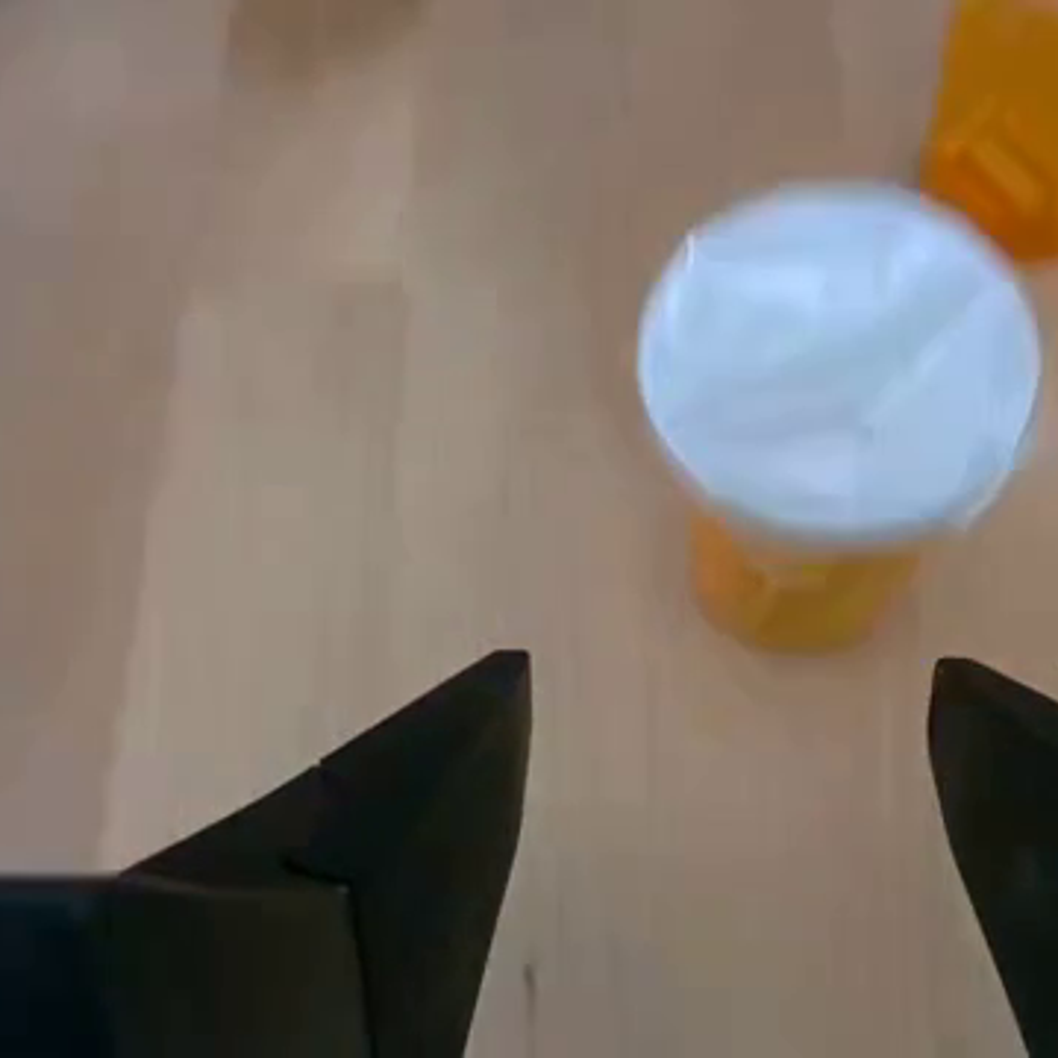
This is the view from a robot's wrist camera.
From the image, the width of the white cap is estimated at 4cm.
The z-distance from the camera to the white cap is 11cm.
